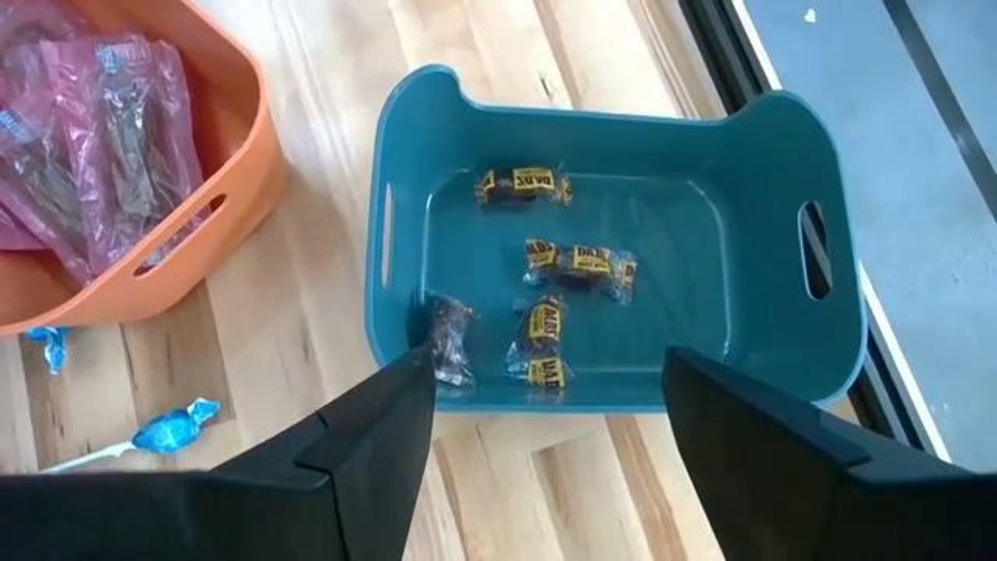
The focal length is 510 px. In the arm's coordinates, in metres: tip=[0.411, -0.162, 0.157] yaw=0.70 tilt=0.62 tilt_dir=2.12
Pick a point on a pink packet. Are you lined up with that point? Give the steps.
Pink packet: at (119, 83)
Going straight down, the gripper lands at: (505, 388)
Offset right in the picture ~ -0.187 m
Offset up in the picture ~ 0.142 m
Picture right, in the arm's axes = (cos(yaw), sin(yaw)) = (cos(0.70), sin(0.70)) = (0.765, 0.644)
Picture up, in the arm's axes = (-sin(yaw), cos(yaw)) = (-0.644, 0.765)
Move = offset right * picture right + offset up * picture up = -0.187 * (0.765, 0.644) + 0.142 * (-0.644, 0.765) = (-0.235, -0.012) m
Goal = tip + move = (0.411, -0.162) + (-0.235, -0.012) = (0.176, -0.174) m
Distance to move = sqrt((-0.235)**2 + (-0.012)**2) = 0.235 m
Lined up (within 0.02 m)? 0.235 >= 0.02, so no
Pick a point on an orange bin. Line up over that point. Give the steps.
Orange bin: at (133, 290)
Going straight down, the gripper lands at: (505, 388)
Offset right in the picture ~ -0.153 m
Offset up in the picture ~ 0.037 m
Picture right, in the arm's axes = (cos(yaw), sin(yaw)) = (cos(0.70), sin(0.70)) = (0.765, 0.644)
Picture up, in the arm's axes = (-sin(yaw), cos(yaw)) = (-0.644, 0.765)
Move = offset right * picture right + offset up * picture up = -0.153 * (0.765, 0.644) + 0.037 * (-0.644, 0.765) = (-0.141, -0.070) m
Goal = tip + move = (0.411, -0.162) + (-0.141, -0.070) = (0.270, -0.232) m
Distance to move = sqrt((-0.141)**2 + (-0.070)**2) = 0.157 m
Lined up to begin with (within 0.02 m)? 0.157 >= 0.02, so no
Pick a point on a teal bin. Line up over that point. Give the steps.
Teal bin: at (697, 187)
Going straight down, the gripper lands at: (505, 388)
Offset right in the picture ~ 0.115 m
Offset up in the picture ~ 0.116 m
Picture right, in the arm's axes = (cos(yaw), sin(yaw)) = (cos(0.70), sin(0.70)) = (0.765, 0.644)
Picture up, in the arm's axes = (-sin(yaw), cos(yaw)) = (-0.644, 0.765)
Move = offset right * picture right + offset up * picture up = 0.115 * (0.765, 0.644) + 0.116 * (-0.644, 0.765) = (0.013, 0.163) m
Goal = tip + move = (0.411, -0.162) + (0.013, 0.163) = (0.424, 0.001) m
Distance to move = sqrt(0.013**2 + 0.163**2) = 0.164 m
Lined up to begin with (within 0.02 m)? 0.164 >= 0.02, so no
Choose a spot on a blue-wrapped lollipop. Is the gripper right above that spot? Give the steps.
Blue-wrapped lollipop: at (172, 430)
Going straight down, the gripper lands at: (505, 388)
Offset right in the picture ~ -0.150 m
Offset up in the picture ~ -0.019 m
Picture right, in the arm's axes = (cos(yaw), sin(yaw)) = (cos(0.70), sin(0.70)) = (0.765, 0.644)
Picture up, in the arm's axes = (-sin(yaw), cos(yaw)) = (-0.644, 0.765)
Move = offset right * picture right + offset up * picture up = -0.150 * (0.765, 0.644) + (-0.019) * (-0.644, 0.765) = (-0.103, -0.111) m
Goal = tip + move = (0.411, -0.162) + (-0.103, -0.111) = (0.308, -0.273) m
Distance to move = sqrt((-0.103)**2 + (-0.111)**2) = 0.151 m
Lined up (within 0.02 m)? 0.151 >= 0.02, so no
